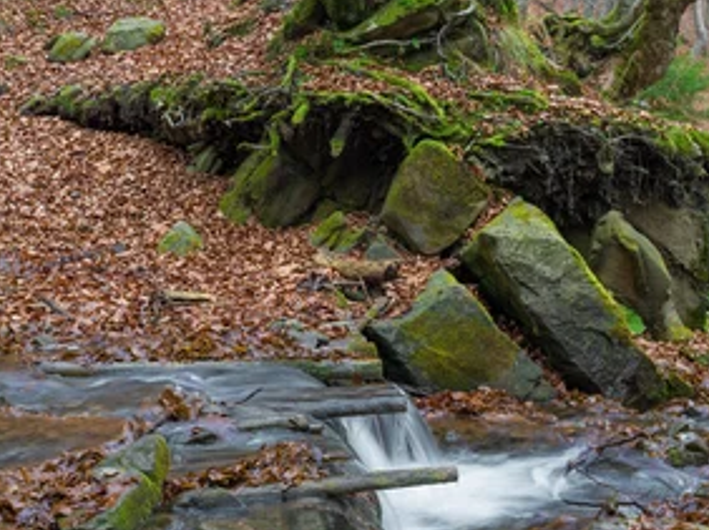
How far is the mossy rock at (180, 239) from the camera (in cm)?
881.2
